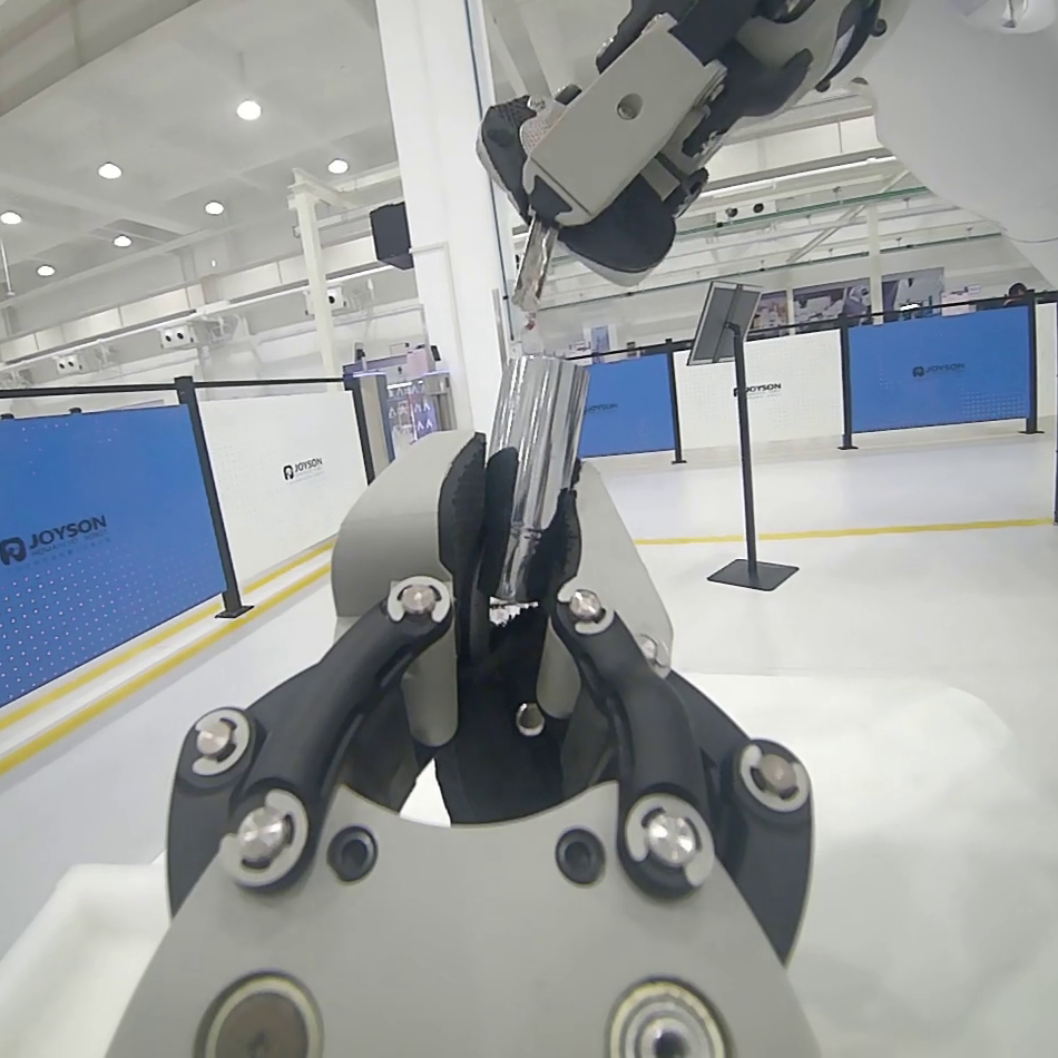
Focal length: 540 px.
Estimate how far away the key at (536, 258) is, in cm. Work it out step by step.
Real size: about 2.1 cm
Edges: (523, 312), (545, 226)
Size in pixels = sqrt((545 - 523)^2 + (312 - 226)^2) = 89 px
Depth = focal length * real size / size in pixels = 540 * 2.1 / 89 = 12.7 cm
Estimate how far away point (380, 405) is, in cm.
413.9
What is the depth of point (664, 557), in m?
2.720
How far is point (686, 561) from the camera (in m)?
2.609
